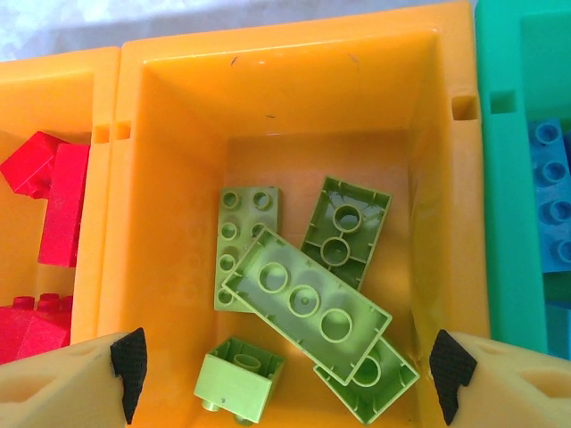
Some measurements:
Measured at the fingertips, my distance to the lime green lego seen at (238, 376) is 6.7 cm.
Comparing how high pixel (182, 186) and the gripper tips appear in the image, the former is higher.
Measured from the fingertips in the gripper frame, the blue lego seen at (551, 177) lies 10.8 cm right, 2.6 cm up and 6.5 cm forward.
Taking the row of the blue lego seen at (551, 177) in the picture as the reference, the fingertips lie below it.
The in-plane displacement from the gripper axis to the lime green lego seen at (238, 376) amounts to 2.0 cm left and 5.3 cm down.
